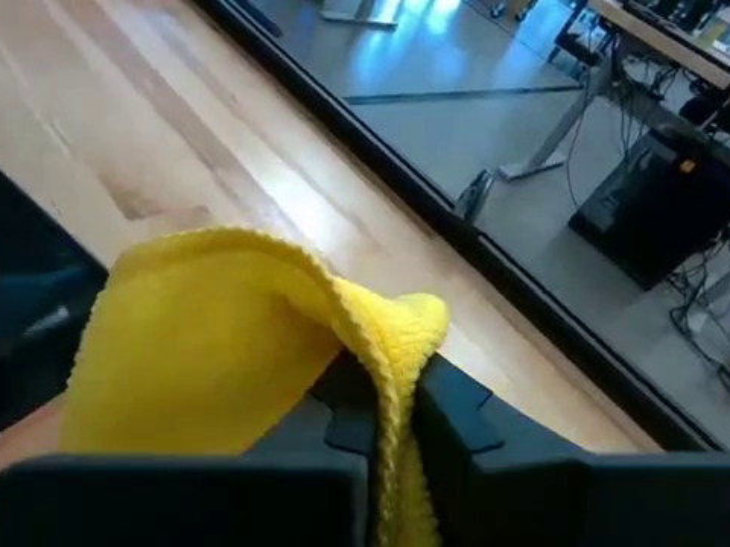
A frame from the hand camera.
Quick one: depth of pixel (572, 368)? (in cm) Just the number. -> 32.7
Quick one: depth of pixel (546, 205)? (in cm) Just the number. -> 250.9
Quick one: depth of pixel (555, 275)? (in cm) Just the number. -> 209.0
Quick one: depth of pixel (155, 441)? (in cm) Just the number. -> 10.7
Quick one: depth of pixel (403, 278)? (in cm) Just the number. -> 32.0
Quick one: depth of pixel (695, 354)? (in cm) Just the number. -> 210.2
